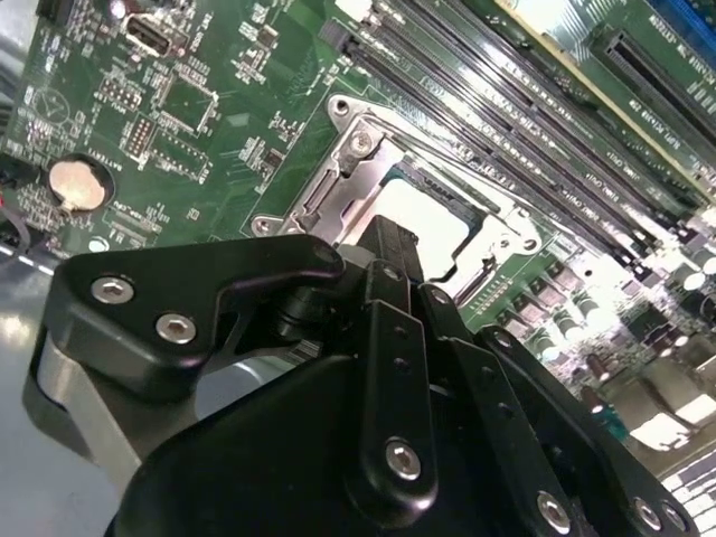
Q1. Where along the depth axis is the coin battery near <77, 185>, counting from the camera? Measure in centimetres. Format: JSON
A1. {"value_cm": 16.5}

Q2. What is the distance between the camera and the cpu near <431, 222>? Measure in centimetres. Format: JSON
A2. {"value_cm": 17.2}

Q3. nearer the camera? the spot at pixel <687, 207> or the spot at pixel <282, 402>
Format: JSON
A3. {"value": "spot at pixel <282, 402>"}

